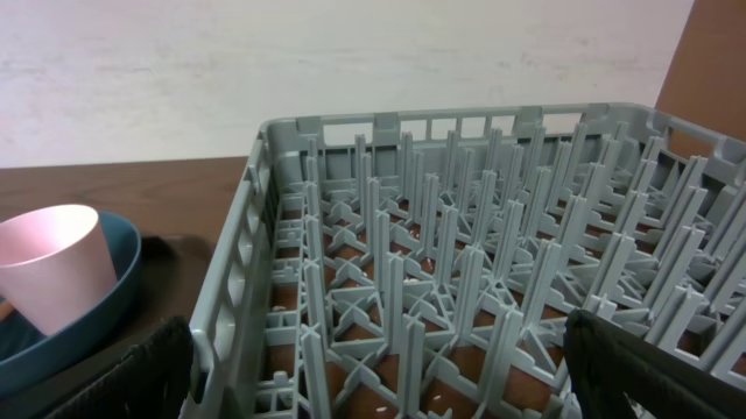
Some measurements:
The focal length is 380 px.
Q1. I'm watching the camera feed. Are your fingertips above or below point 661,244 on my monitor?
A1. below

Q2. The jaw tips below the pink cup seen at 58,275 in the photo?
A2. yes

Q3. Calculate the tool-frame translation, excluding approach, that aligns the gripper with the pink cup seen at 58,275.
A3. 21.1cm to the left, then 7.6cm down

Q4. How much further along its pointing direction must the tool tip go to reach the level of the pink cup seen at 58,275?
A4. 13.8cm

